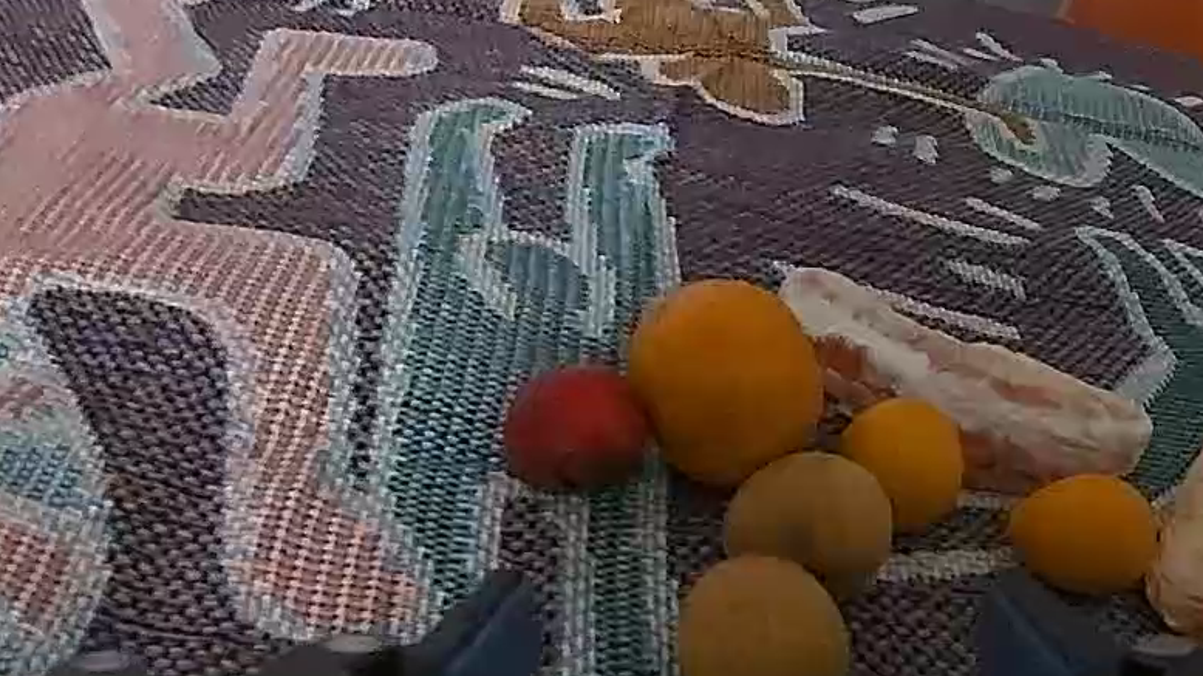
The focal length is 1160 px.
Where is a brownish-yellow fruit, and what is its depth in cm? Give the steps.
Position in the image: (756, 636)
Endpoints: (678, 645), (848, 645)
Size in pixels = 848 - 678 = 170 px
Real size ≈ 2.4 cm
Distance from the camera = focal length × real size / size in pixels = 1160 × 2.4 / 170 = 16.4 cm
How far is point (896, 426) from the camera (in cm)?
20.4
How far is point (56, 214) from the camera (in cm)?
22.2
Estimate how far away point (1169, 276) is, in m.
0.312
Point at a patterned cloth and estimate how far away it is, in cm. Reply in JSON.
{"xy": [146, 322], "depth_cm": 20.3}
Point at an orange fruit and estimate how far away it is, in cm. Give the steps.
Position in the image: (721, 364)
Endpoints: (650, 415), (806, 337)
Size in pixels = √((806 - 650)² + (415 - 337)²) = 174 px
Real size ≈ 3.0 cm
Distance from the camera = focal length × real size / size in pixels = 1160 × 3.0 / 174 = 20.0 cm
